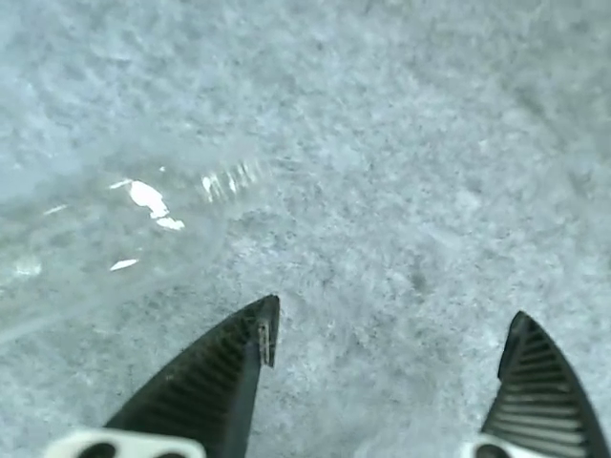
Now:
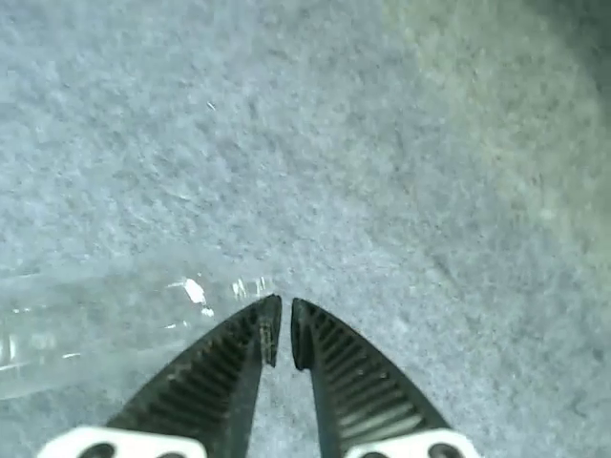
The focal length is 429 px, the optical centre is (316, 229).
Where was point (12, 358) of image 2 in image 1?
out of view
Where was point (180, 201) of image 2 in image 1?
[120, 65]
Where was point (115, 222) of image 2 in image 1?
[40, 113]
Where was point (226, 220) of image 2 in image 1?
[192, 83]
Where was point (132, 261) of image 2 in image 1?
[79, 164]
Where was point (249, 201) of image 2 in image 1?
[218, 47]
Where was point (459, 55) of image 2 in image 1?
out of view
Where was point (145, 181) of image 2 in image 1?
[61, 44]
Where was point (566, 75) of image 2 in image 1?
out of view
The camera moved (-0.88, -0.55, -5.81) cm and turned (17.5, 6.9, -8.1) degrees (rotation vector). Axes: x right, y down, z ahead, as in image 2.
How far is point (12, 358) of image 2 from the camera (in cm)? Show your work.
In image 1: out of view, so can't triangulate
Depth by eye ≈ 17.5 cm
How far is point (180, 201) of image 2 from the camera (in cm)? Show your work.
In image 1: (120, 65)
Lens distortion: small
With the camera's turn undone = (120, 65) rotated by (-17.5, -6.9, 8.1) degrees = (88, 169)
Disparity in x = 88 - 180 = -92 px
Pixels from centre = 88 - 316 = -228 px
Depth = (focal length · move right - pixels from centre · move ahead) / disparity = (429 · (-0.88) - (-228) · (-5.81)) / (-92) = (-377.52 - 1324.68) / (-92) = -1702.2 / (-92) = 18.5 cm
